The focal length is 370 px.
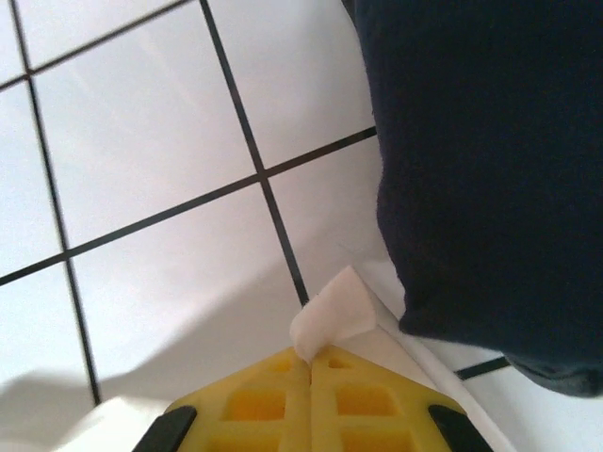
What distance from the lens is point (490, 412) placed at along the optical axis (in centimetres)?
13.1

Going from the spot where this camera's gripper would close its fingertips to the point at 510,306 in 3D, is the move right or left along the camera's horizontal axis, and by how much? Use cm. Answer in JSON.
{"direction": "right", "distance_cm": 4.3}

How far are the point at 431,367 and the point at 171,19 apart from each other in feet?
0.64

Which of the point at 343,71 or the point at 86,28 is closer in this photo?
the point at 343,71

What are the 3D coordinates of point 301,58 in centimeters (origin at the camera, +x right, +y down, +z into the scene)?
(0.0, -7.6, 16.5)

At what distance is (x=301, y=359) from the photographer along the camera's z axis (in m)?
0.08

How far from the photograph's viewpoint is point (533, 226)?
0.250 ft

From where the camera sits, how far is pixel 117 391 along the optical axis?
6.19 inches

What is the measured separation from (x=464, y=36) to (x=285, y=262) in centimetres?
10.0

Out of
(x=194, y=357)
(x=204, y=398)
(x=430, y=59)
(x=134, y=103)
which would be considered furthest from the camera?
(x=134, y=103)

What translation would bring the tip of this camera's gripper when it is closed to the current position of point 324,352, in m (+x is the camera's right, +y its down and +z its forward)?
(0.003, -0.006, -0.007)

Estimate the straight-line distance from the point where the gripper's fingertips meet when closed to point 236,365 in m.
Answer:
0.07

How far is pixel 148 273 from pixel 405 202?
0.391 feet

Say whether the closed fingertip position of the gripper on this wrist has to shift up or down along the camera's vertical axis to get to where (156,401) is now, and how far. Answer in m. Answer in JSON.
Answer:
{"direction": "down", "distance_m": 0.037}

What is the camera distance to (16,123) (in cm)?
18.8

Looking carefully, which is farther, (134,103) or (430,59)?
(134,103)

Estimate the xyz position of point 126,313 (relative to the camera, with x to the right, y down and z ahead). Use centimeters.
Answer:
(-7.6, 3.6, 16.2)

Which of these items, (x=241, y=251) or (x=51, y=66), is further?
(x=51, y=66)

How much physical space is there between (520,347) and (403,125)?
5.8 centimetres

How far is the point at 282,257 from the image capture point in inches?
6.02

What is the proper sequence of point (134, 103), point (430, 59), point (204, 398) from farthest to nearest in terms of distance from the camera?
point (134, 103), point (430, 59), point (204, 398)

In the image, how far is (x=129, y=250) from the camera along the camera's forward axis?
166 millimetres

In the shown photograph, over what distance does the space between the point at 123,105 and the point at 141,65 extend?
22 millimetres

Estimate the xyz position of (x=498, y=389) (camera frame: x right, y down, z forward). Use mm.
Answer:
(71, 57, 132)

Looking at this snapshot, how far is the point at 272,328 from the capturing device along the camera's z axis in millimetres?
150

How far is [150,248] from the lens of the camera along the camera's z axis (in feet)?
0.54

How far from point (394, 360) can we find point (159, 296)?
10.0 centimetres
